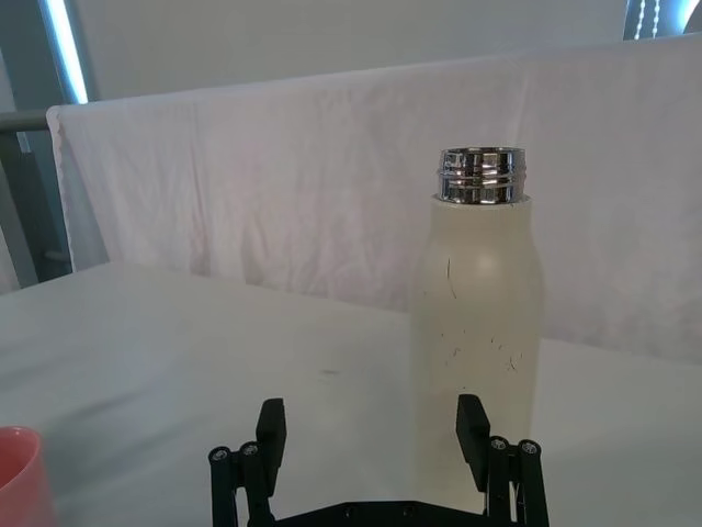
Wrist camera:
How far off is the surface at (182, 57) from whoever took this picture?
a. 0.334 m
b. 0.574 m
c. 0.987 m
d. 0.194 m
c

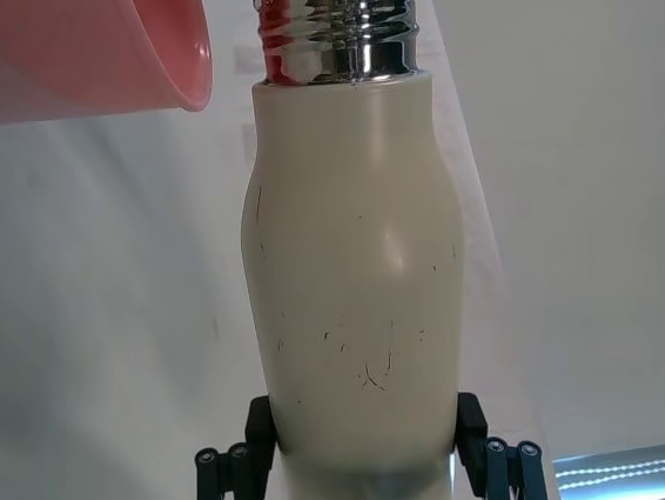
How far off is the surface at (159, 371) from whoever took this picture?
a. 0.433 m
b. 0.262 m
b

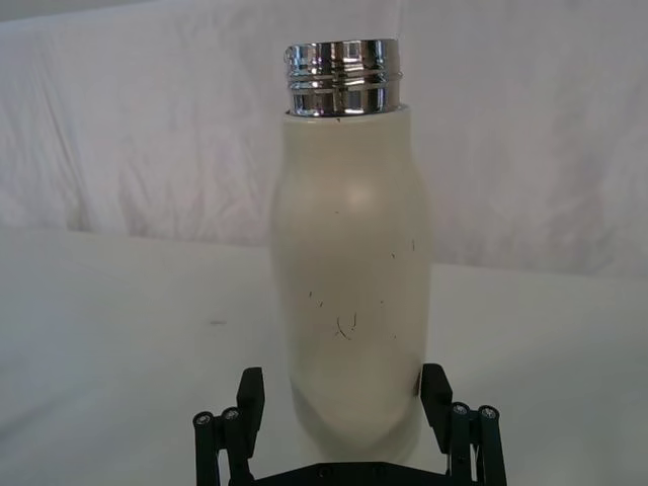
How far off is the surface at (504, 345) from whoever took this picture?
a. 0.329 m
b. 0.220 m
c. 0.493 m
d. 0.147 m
a

